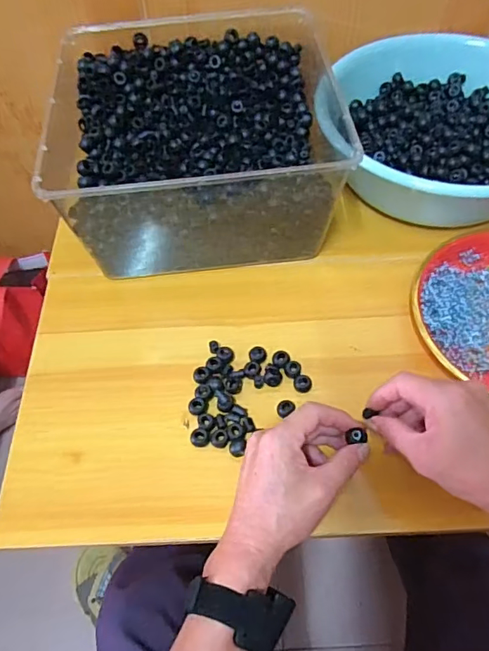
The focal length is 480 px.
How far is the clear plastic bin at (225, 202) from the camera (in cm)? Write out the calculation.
Opposite edges: (36, 151), (360, 151)
Physical size ≈ 37.6 cm
Apparent size = 360 − 36 = 324 px
Depth = focal length × physical size / apparent size = 480 × 37.6 / 324 = 55.7 cm
